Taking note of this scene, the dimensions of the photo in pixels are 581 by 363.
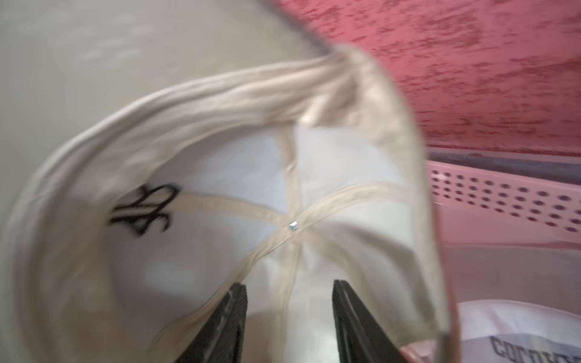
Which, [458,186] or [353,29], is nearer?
[458,186]

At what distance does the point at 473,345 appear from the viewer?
215 mm

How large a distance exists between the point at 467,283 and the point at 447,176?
13.2cm

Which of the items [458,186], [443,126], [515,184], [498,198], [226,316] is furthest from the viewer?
[443,126]

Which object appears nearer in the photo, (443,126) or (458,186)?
(458,186)

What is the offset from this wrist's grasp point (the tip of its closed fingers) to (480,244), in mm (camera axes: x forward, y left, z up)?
(180, -261, -35)

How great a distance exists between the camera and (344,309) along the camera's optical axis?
3.18 inches

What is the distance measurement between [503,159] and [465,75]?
146 mm

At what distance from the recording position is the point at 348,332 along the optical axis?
0.261 ft

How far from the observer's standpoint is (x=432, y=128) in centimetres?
41.3

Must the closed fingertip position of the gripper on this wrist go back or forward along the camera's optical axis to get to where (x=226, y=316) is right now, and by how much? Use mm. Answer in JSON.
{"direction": "back", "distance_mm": 23}

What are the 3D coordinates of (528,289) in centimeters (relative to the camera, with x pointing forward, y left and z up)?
(22.8, -27.1, -11.7)

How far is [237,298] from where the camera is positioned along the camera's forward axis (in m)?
0.081

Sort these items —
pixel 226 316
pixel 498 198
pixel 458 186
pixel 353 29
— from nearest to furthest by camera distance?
pixel 226 316
pixel 498 198
pixel 458 186
pixel 353 29

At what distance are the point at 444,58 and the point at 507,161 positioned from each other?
0.189 metres

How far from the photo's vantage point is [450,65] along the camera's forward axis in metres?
0.322

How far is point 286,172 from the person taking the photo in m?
0.179

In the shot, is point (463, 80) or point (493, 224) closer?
point (493, 224)

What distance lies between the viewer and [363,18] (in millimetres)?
345

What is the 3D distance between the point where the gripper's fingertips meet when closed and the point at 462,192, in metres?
0.326

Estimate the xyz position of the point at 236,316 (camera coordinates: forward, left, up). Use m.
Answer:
(0.074, 0.018, -0.047)

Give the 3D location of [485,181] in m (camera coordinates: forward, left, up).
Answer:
(0.265, -0.260, -0.006)

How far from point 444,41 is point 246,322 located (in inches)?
16.73

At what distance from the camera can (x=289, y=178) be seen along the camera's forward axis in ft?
0.600

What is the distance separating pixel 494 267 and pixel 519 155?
0.208 metres

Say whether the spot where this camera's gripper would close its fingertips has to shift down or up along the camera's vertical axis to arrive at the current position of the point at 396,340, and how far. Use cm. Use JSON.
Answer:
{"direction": "down", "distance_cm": 4.6}

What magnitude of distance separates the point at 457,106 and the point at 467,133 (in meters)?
0.058
